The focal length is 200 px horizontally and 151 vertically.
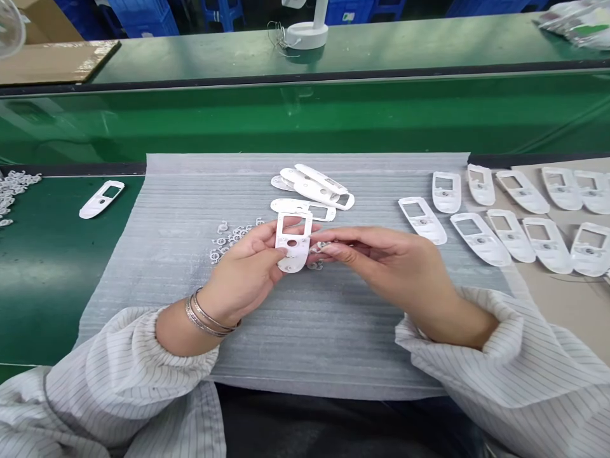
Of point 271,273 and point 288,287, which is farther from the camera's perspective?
point 288,287

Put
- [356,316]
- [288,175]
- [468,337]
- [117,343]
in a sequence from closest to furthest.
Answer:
1. [117,343]
2. [468,337]
3. [356,316]
4. [288,175]

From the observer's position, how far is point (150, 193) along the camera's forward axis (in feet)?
0.917

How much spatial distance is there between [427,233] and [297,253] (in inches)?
7.46

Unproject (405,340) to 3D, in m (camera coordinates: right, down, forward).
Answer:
(0.087, 0.134, 0.205)

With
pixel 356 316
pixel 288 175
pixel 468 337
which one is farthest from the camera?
pixel 288 175

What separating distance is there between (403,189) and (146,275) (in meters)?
0.414

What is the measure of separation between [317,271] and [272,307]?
0.266ft

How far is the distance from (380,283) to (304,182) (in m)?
0.191

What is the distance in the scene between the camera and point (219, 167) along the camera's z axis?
30.8 cm

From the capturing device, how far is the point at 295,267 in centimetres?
22.6

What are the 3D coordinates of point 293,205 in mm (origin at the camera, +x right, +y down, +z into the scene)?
(-20, -47, 299)

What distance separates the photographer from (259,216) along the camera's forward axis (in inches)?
11.40

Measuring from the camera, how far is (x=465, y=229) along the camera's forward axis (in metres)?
0.328

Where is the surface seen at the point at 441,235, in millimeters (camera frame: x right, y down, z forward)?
(175, 11, 309)

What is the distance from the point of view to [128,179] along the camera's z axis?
0.281 meters

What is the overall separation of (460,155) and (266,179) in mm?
313

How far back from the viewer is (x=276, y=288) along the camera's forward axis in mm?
251

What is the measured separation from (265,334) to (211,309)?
10.6 centimetres

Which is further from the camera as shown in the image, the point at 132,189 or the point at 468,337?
the point at 132,189

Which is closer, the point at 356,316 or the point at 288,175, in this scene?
the point at 356,316

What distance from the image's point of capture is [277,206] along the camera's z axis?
293mm

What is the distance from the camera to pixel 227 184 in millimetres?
305
